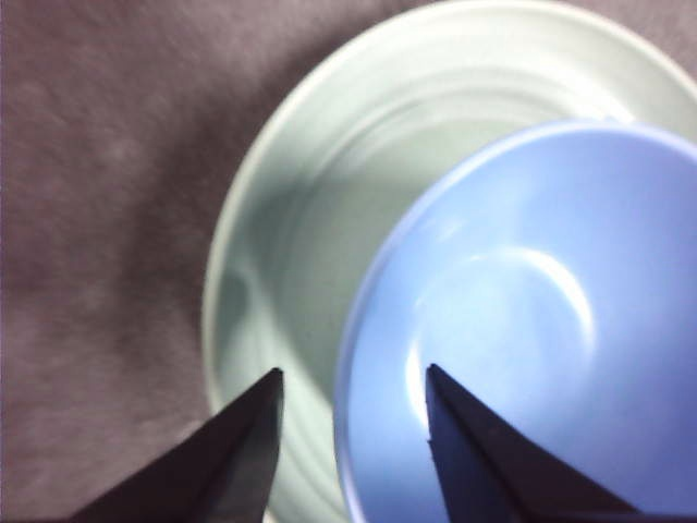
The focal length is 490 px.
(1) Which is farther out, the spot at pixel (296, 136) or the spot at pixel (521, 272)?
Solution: The spot at pixel (521, 272) is farther.
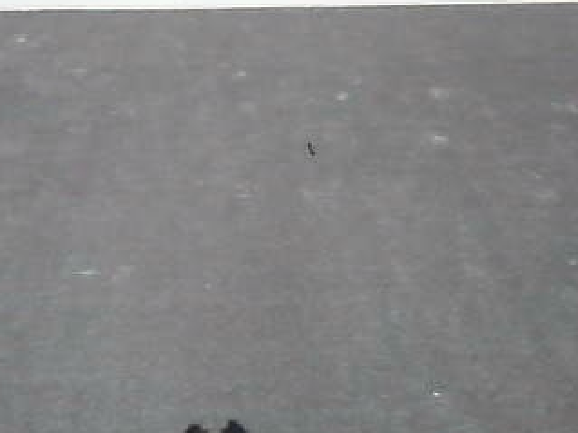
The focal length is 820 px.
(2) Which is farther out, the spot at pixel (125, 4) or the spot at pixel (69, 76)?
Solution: The spot at pixel (125, 4) is farther.
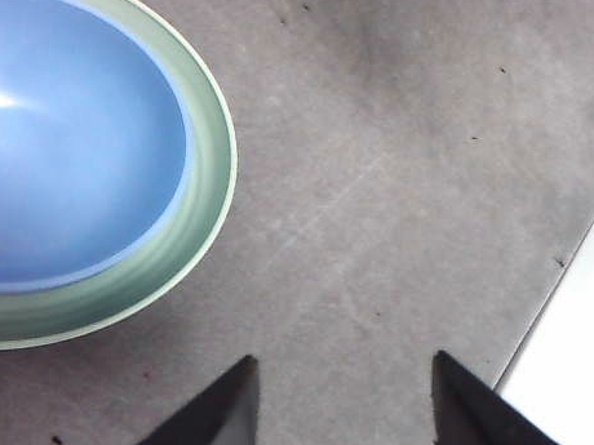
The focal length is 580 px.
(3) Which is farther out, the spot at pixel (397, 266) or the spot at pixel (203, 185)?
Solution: The spot at pixel (397, 266) is farther.
